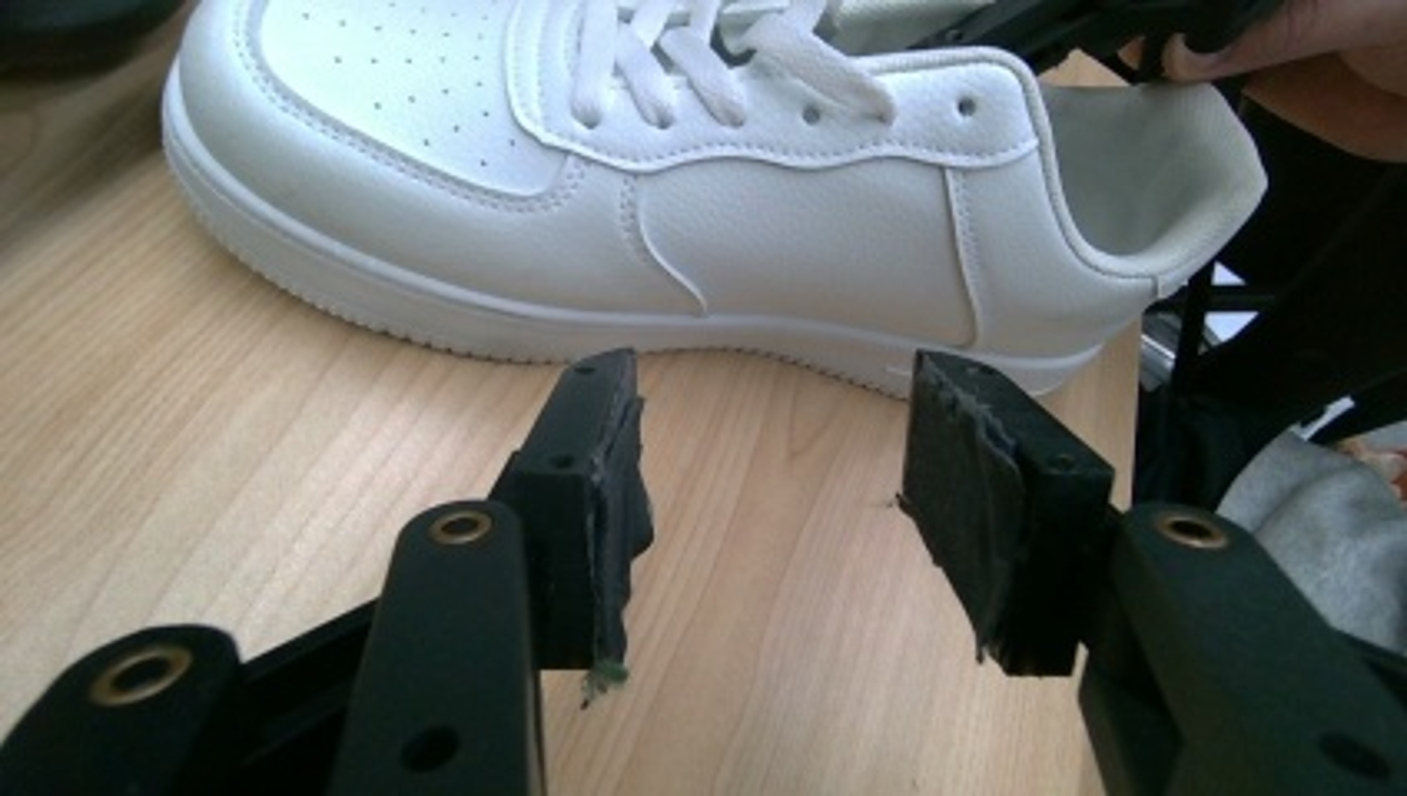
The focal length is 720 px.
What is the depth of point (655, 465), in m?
0.20
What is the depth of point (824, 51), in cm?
15.0
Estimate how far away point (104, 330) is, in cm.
16.7
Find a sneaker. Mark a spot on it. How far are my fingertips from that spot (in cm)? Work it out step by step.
Where the fingertips would meet: pixel (767, 410), depth ≈ 11.2 cm
Sneaker: pixel (549, 180), depth ≈ 15.9 cm
Forward = object depth - fingertip depth = 15.9 - 11.2 = 4.7 cm
Right of the fingertips ≈ -4.4 cm
Down from the fingertips ≈ -5.0 cm
Total distance = sqrt(forward^2 + right^2 + down^2) = sqrt(4.7^2 + (-4.4)^2 + (-5.0)^2) = 8.2 cm
